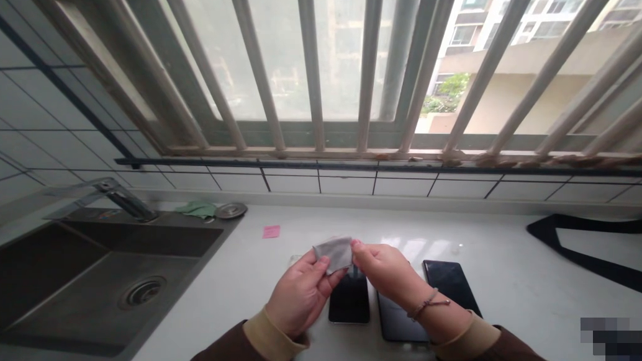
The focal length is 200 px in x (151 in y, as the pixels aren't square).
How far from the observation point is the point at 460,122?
412mm

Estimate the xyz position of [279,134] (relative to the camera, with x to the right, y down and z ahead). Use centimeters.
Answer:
(-9.7, -14.2, 49.9)

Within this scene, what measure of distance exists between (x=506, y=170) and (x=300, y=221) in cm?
56.8

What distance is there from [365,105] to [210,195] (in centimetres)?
54.7

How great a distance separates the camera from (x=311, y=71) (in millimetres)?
390

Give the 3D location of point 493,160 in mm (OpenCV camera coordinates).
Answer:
(391, -59, 431)

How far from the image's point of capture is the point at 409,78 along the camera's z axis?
0.465 metres

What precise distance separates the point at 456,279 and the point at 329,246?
273 mm

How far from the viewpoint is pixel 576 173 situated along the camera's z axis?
41.9 centimetres

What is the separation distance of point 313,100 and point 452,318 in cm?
50.0

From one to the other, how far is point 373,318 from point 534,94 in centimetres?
58.9

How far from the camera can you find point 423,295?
0.227m

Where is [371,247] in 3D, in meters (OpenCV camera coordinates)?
(0.081, 0.142, 0.297)

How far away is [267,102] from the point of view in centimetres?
44.3

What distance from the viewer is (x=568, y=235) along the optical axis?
405 mm

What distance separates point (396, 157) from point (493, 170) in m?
0.237

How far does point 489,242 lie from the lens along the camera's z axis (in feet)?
1.380

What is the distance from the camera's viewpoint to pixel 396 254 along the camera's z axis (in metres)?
0.279
